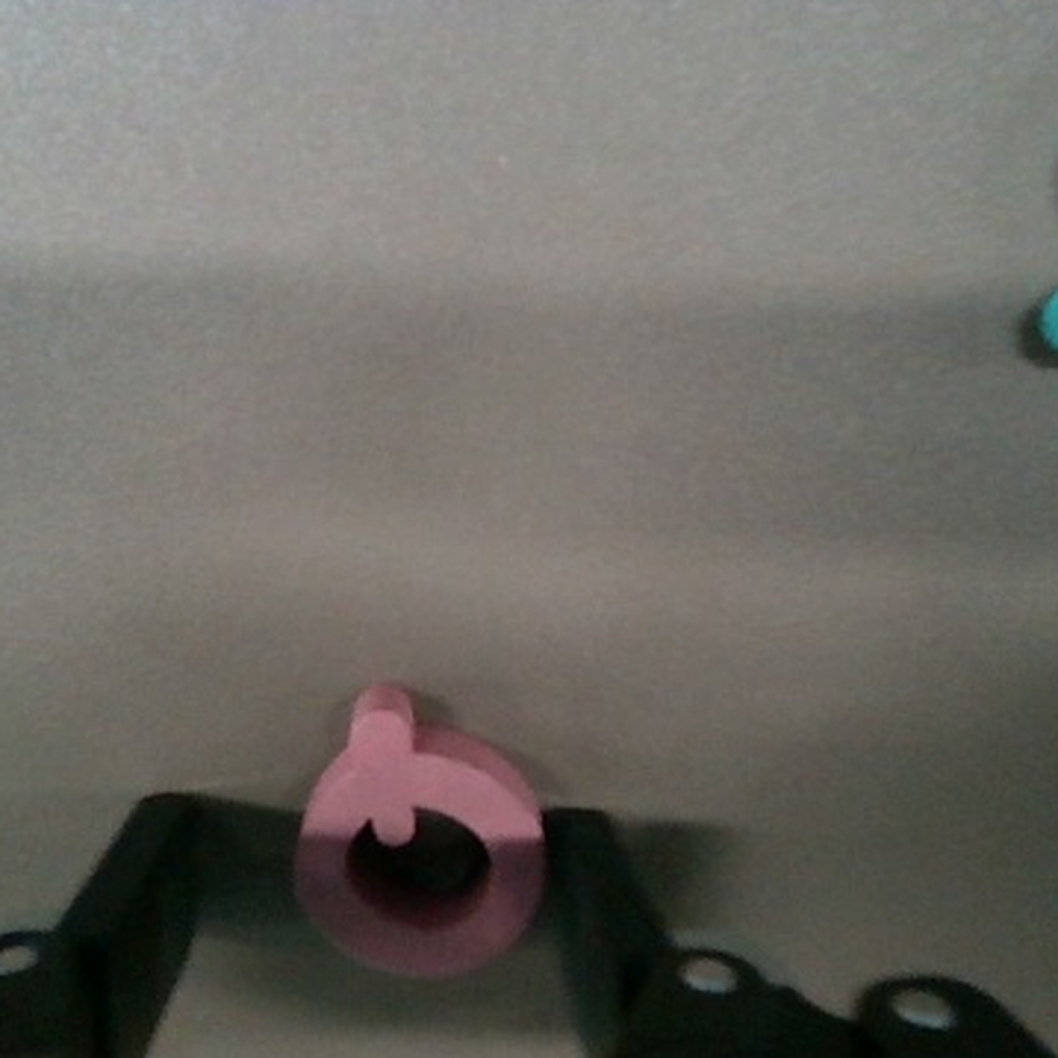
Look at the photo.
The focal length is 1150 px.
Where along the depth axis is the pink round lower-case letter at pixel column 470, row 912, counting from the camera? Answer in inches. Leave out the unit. 5.7
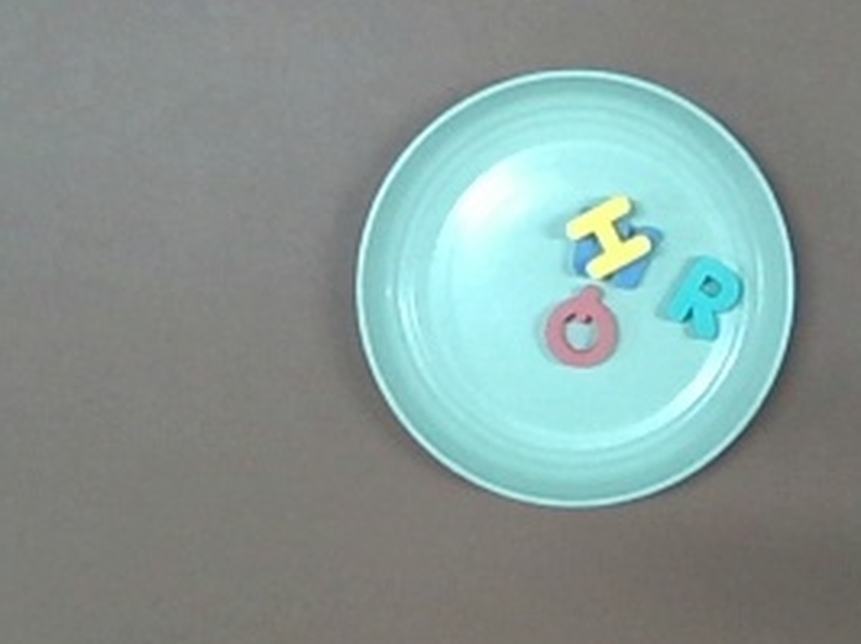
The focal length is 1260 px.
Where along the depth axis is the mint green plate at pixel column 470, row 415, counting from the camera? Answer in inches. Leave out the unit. 23.4
